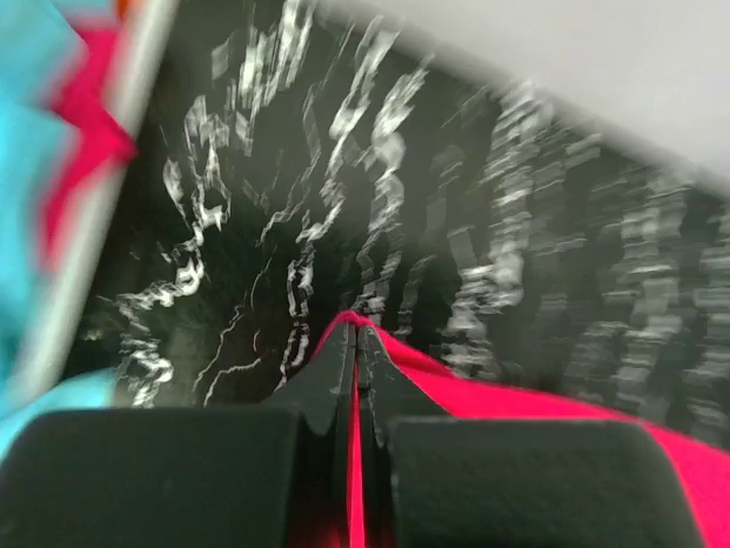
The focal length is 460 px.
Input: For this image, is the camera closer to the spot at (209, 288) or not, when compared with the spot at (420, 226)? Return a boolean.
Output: True
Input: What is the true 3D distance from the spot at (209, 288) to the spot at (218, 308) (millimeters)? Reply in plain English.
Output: Going straight from the spot at (209, 288) to the spot at (218, 308) covers 17mm.
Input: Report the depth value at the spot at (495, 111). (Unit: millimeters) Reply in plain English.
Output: In this image, the depth of the spot at (495, 111) is roughly 450mm.
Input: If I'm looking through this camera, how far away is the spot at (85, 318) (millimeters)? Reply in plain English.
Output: The spot at (85, 318) lies at roughly 326mm from the camera.
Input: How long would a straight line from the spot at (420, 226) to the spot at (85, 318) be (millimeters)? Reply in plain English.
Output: The distance from the spot at (420, 226) to the spot at (85, 318) is 278mm.
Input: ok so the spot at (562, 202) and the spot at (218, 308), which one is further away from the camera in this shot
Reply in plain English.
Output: For the spot at (562, 202) versus the spot at (218, 308), the deeper object is the spot at (562, 202).
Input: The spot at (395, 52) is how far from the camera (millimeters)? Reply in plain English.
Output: Judging by eye, the spot at (395, 52) is 416mm from the camera.
